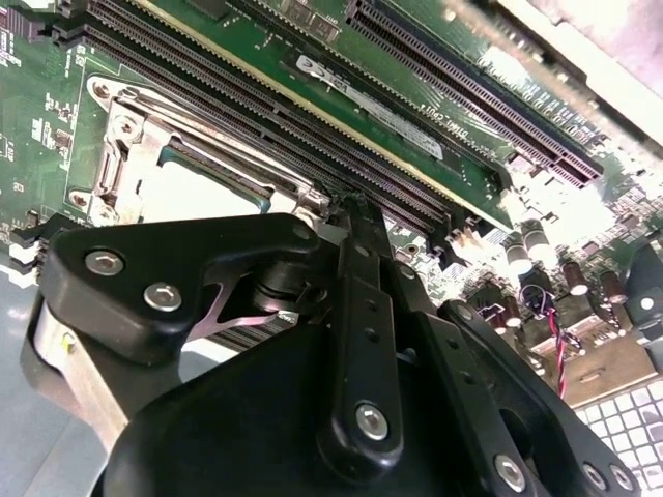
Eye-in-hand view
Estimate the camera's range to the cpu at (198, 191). I'd estimate 15.2cm.
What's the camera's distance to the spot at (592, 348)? Its depth is about 17.0cm.
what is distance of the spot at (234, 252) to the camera Estimated at 9.5cm.
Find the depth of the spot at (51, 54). Maybe 13.3cm.
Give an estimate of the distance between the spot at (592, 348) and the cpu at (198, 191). About 17.2cm.
